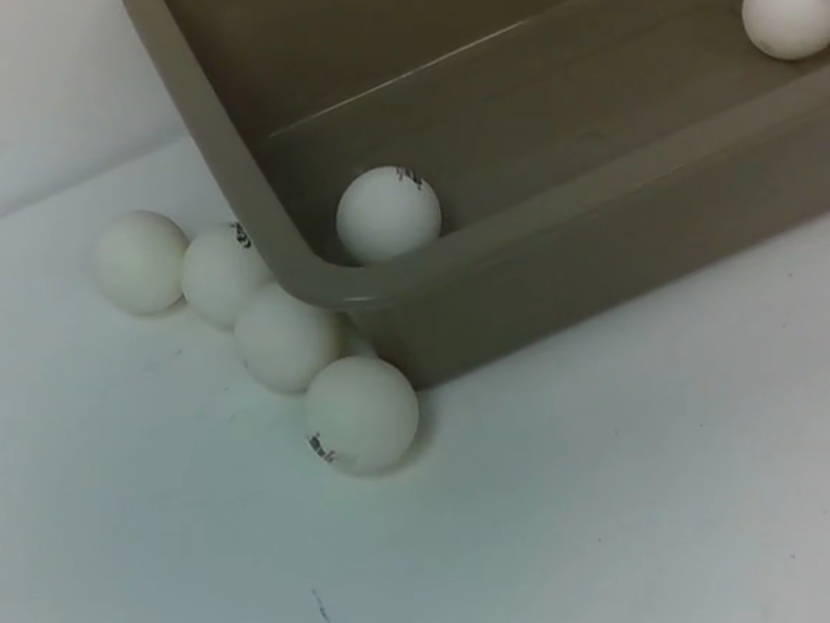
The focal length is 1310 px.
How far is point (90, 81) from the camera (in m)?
0.54
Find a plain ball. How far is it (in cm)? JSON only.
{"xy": [141, 245], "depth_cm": 50.6}
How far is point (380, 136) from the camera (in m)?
0.55
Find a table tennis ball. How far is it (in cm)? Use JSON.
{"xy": [386, 209], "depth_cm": 46.1}
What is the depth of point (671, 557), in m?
0.41
